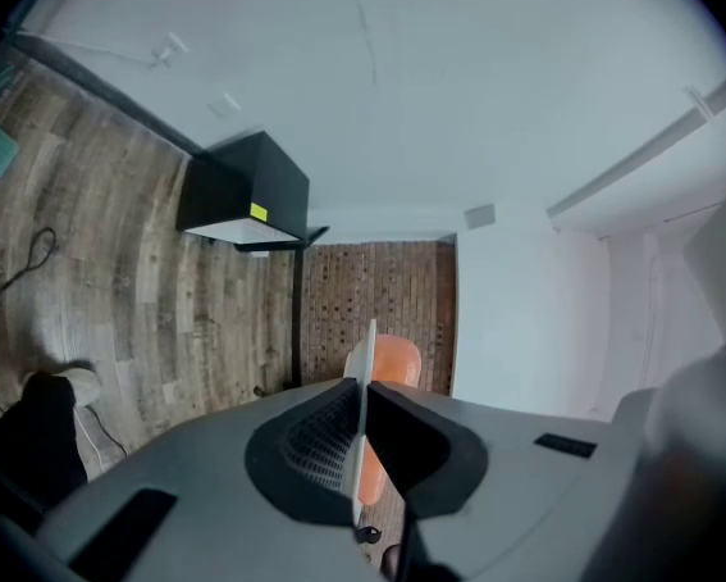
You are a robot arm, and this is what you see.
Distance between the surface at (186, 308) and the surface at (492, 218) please About 186.9 centimeters, straight-line.
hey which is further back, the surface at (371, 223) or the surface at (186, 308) My answer is the surface at (371, 223).
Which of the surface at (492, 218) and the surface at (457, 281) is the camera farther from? Looks like the surface at (457, 281).
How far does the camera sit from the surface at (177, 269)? Roughly 66.2 centimeters from the viewpoint.
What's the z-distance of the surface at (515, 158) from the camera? 66.4 centimeters from the camera.
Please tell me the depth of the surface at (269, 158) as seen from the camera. 59.9 centimeters from the camera.
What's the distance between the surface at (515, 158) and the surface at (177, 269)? roughly 165.2 centimeters
